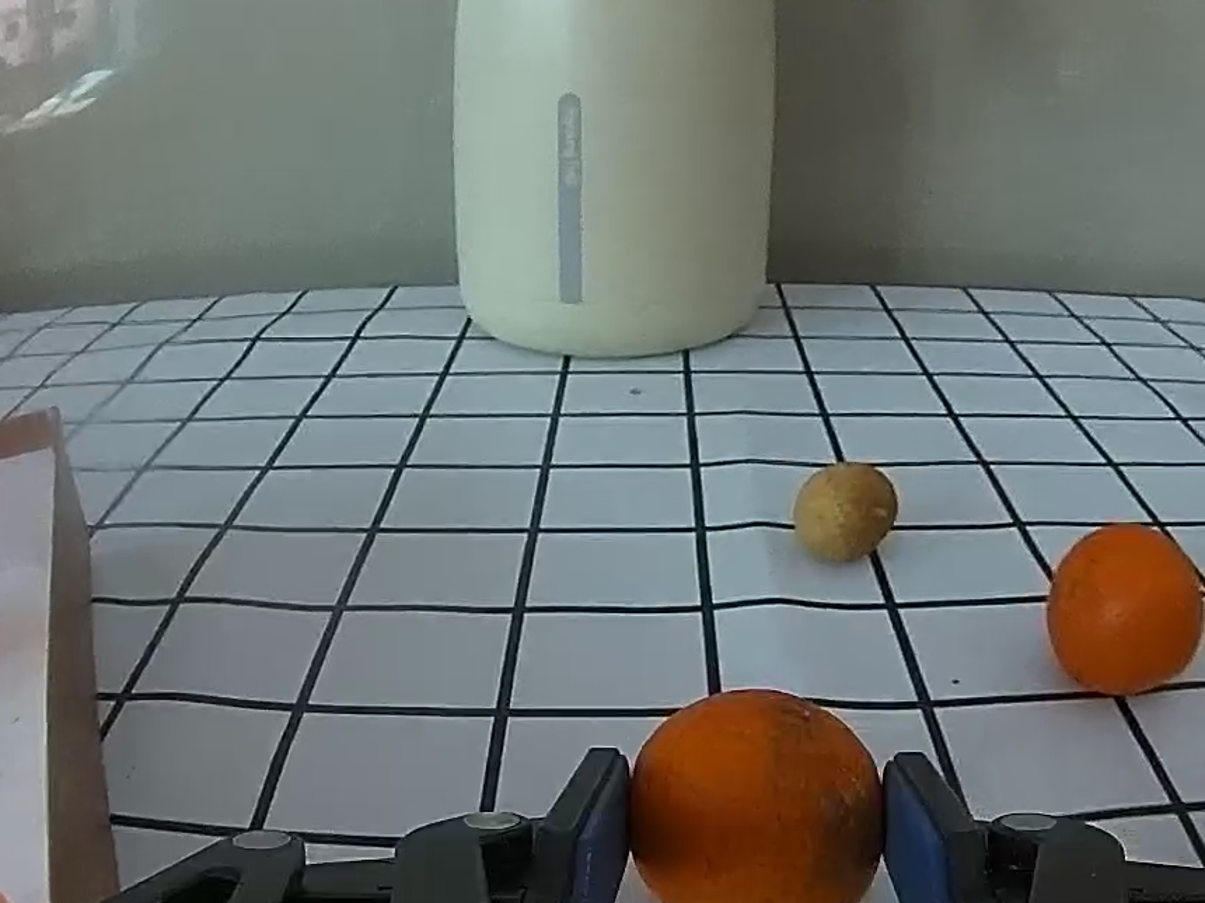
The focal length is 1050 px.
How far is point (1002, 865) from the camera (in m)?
0.10
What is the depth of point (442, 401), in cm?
36.4
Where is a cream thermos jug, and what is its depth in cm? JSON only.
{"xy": [615, 34], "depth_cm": 34.3}
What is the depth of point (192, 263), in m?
0.49
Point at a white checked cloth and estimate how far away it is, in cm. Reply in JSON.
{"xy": [479, 510], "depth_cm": 29.6}
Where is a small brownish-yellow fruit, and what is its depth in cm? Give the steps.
Position in the image: (844, 513)
Opposite edges: (790, 513), (897, 513)
Size in the image = 897 - 790 = 107 px
Actual size ≈ 2.8 cm
Depth = focal length * actual size / size in the image = 1050 * 2.8 / 107 = 27.5 cm
